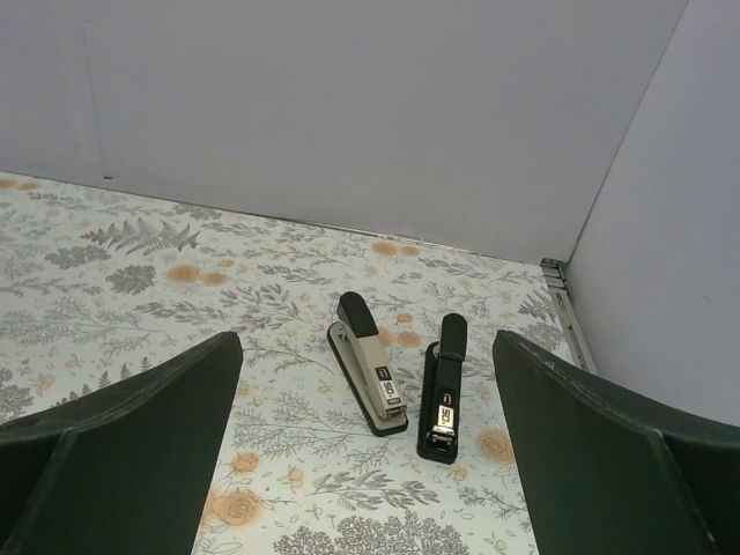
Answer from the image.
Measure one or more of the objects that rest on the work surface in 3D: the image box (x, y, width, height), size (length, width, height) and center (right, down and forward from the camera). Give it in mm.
1. black stapler: [417, 313, 50, 151]; [140, 36, 60]; [72, 106, 451] mm
2. black stapler: [327, 291, 81, 145]; [147, 33, 59]; [-5, 85, 463] mm

